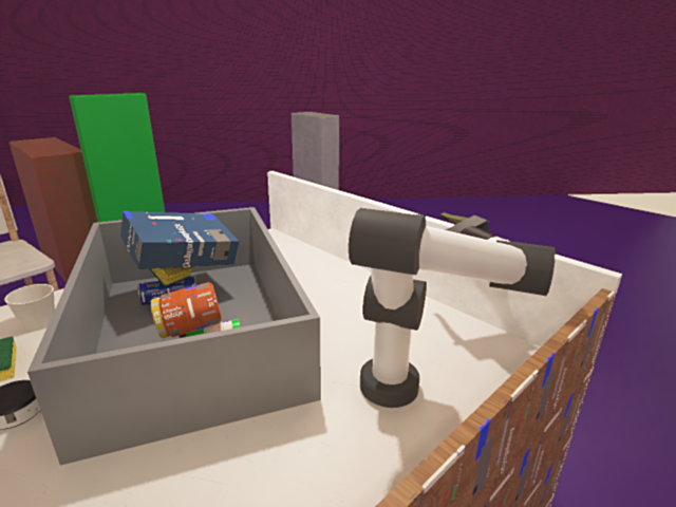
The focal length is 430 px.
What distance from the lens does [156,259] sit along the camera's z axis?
909 mm

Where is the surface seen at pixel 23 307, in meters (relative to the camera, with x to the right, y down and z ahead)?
(-0.658, 0.114, 0.903)

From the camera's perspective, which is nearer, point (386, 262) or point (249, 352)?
point (386, 262)

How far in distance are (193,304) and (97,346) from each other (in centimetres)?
24.5

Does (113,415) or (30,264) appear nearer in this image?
(113,415)

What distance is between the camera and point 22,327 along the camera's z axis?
940 mm

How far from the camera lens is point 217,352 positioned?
0.646 metres

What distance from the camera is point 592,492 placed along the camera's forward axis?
53.39 inches

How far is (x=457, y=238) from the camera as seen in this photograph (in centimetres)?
62.0

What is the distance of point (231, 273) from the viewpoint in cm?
120.0

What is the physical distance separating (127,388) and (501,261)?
57.8cm

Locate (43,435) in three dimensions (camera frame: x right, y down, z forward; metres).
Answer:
(-0.463, 0.287, 0.679)

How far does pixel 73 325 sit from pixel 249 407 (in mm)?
337

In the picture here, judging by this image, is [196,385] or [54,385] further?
[196,385]

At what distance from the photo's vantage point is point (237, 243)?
1.011m

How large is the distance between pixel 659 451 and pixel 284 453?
59.95 inches

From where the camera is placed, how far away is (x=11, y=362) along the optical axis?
80.2 centimetres
